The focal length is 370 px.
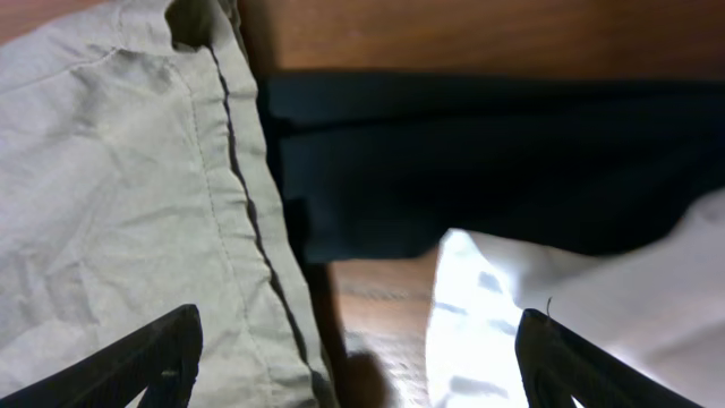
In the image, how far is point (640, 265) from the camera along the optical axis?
0.11m

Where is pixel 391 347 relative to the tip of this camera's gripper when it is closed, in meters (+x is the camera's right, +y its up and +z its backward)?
(0.014, -0.027, -0.062)

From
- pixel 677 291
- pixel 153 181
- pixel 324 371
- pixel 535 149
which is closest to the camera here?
pixel 677 291

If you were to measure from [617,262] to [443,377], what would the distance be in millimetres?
77

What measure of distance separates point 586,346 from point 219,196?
156 mm

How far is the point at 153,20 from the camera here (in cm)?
17.9

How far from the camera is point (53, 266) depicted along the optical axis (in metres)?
0.21

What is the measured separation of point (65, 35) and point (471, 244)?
9.59 inches

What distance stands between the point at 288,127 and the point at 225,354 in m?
0.11

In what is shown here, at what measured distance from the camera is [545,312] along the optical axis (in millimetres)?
122

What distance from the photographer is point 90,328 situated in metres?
0.20

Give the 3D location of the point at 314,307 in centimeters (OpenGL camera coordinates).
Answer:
(-2.0, -4.8, -16.6)

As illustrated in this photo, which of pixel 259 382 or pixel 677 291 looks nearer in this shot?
pixel 677 291

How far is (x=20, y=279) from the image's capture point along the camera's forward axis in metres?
0.21

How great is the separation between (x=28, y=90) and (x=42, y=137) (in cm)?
3.1

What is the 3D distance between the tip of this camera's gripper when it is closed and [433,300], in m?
0.06

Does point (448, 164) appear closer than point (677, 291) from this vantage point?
No

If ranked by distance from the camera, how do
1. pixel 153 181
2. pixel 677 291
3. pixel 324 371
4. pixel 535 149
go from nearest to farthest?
pixel 677 291
pixel 535 149
pixel 324 371
pixel 153 181

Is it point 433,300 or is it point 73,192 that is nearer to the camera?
point 433,300

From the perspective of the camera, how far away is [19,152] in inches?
8.50

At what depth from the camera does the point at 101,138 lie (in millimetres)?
198

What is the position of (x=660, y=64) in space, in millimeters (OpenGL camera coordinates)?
(110, 50, -132)

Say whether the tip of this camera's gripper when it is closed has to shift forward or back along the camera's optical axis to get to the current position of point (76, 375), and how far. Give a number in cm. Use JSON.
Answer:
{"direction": "back", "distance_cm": 3.5}

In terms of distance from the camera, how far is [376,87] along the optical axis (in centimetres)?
15.6

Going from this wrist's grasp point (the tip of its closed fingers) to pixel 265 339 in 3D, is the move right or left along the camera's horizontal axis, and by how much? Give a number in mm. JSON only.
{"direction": "left", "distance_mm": 44}

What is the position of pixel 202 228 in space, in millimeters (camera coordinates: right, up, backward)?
(-77, -13, -180)

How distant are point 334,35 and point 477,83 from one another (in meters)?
0.07
